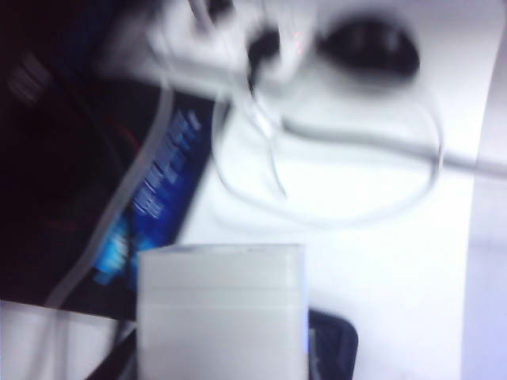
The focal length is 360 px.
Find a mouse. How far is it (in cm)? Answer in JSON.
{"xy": [372, 43], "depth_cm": 35.1}
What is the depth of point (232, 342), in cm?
8.0
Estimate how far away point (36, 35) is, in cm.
23.9
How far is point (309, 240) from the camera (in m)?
0.308
